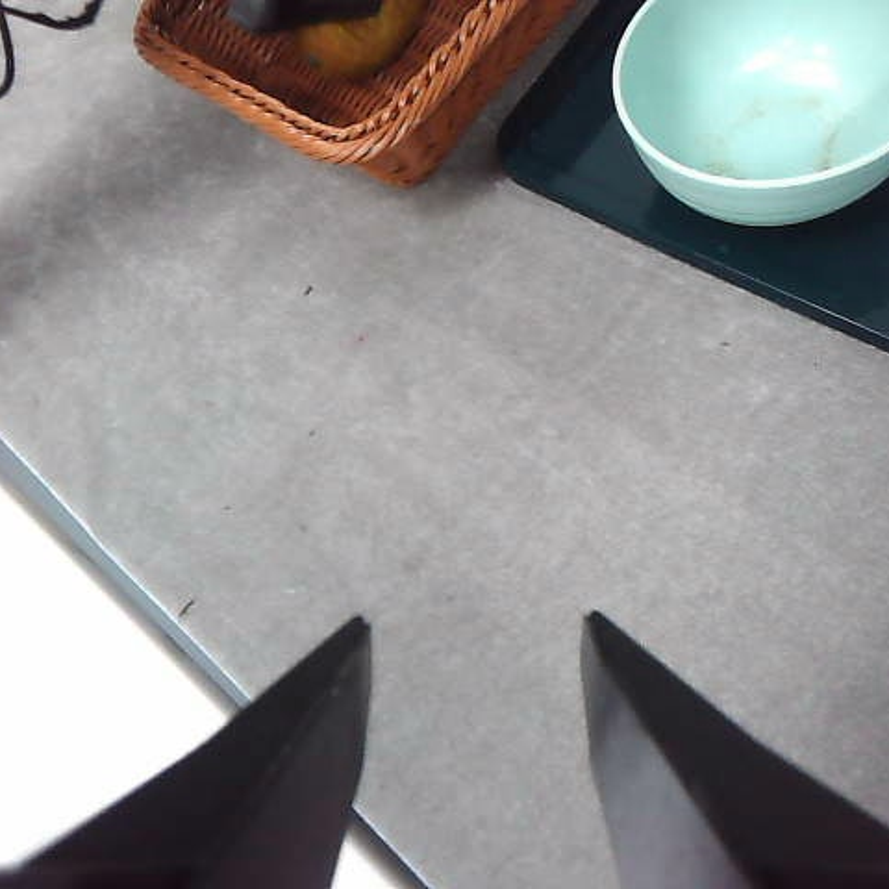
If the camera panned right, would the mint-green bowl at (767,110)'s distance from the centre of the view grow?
no

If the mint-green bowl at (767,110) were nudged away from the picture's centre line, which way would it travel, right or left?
right

